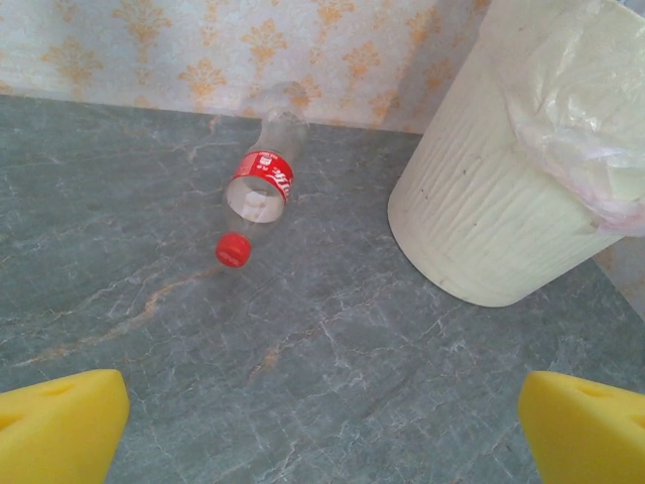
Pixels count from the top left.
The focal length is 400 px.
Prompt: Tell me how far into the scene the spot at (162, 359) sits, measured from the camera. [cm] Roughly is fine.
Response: 31 centimeters

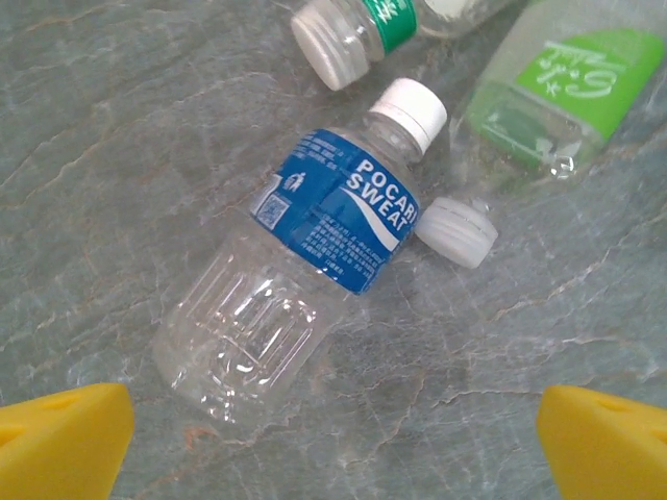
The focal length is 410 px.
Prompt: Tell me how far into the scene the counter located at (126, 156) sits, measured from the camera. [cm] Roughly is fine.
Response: 24 centimeters

